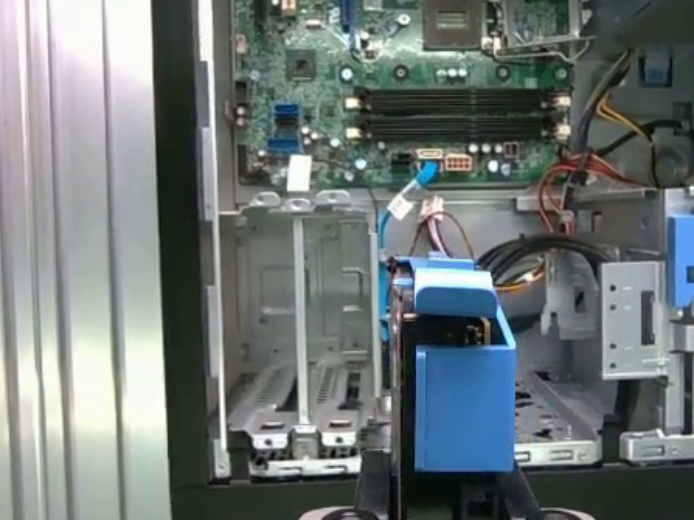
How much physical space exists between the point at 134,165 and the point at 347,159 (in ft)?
0.525

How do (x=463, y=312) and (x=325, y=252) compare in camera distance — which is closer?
(x=463, y=312)

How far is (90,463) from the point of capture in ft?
1.607

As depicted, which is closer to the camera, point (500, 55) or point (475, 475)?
point (475, 475)

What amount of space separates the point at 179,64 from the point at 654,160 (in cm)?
34.7

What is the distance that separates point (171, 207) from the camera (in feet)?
0.968

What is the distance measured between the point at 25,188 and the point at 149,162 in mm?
94

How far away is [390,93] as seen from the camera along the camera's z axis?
1.433 feet

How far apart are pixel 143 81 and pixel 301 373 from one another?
271 mm

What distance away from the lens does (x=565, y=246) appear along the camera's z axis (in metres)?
0.384

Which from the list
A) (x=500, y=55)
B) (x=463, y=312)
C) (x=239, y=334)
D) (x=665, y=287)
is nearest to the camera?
(x=463, y=312)

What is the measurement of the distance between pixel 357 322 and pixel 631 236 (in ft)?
0.676

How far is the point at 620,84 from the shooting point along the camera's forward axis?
44.1cm

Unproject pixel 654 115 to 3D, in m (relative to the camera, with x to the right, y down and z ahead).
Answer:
(0.233, -0.110, 0.443)

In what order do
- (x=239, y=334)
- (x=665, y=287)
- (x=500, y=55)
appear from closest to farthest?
(x=665, y=287) < (x=500, y=55) < (x=239, y=334)

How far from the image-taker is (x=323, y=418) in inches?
13.32

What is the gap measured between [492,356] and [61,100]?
0.444 m

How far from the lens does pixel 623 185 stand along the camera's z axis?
1.306ft

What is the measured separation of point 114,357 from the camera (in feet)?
1.582

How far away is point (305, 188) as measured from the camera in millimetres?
385

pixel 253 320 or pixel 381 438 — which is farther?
pixel 253 320

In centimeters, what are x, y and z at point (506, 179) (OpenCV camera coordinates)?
(11.7, -5.9, 44.1)

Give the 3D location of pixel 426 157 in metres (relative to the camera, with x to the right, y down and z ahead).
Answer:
(0.057, -0.074, 0.436)
